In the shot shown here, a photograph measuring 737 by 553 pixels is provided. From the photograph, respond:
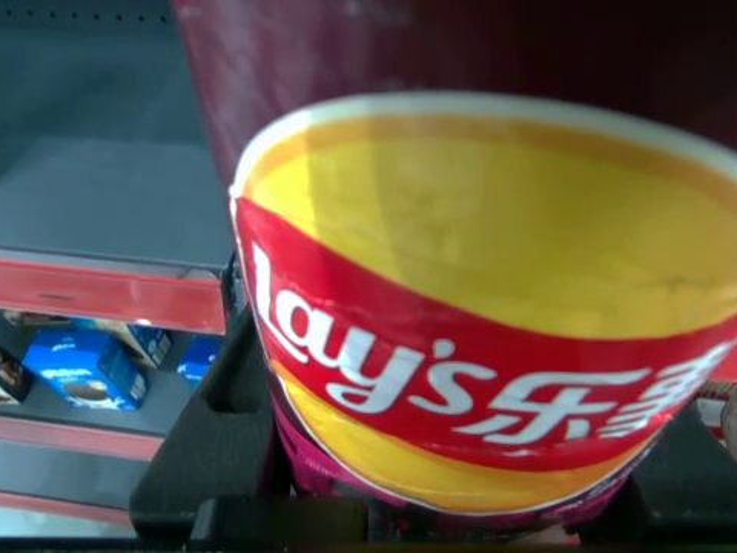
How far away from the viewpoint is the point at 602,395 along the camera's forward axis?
0.181 ft

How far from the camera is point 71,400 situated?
700 millimetres

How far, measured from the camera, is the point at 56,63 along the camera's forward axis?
1.606 ft

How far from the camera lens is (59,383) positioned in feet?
2.166

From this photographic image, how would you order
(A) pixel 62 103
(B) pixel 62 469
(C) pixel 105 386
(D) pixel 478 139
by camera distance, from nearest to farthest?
(D) pixel 478 139, (A) pixel 62 103, (C) pixel 105 386, (B) pixel 62 469

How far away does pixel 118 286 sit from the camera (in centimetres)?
36.2

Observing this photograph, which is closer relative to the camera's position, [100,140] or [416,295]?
[416,295]

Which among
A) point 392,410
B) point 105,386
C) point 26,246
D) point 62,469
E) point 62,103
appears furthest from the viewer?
point 62,469

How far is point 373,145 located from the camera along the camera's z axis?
1.66 inches

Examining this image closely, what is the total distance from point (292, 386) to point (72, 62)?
55.0 centimetres

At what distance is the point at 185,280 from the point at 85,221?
9.7 centimetres

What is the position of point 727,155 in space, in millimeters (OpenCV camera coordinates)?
(28, -10, 38)

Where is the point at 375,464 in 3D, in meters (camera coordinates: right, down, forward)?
(0.001, 0.026, 0.068)

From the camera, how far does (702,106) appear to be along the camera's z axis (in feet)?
0.118

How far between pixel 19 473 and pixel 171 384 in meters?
0.578

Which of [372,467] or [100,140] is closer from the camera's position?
[372,467]

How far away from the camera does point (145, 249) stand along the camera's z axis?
36.1 centimetres

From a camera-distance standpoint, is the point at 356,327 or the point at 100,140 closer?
the point at 356,327

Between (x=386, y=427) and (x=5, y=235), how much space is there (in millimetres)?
411

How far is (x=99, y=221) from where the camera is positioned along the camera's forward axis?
1.234ft

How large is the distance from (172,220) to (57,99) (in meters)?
0.201

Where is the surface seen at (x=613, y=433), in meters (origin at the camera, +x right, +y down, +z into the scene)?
(0.030, 0.020, 0.061)
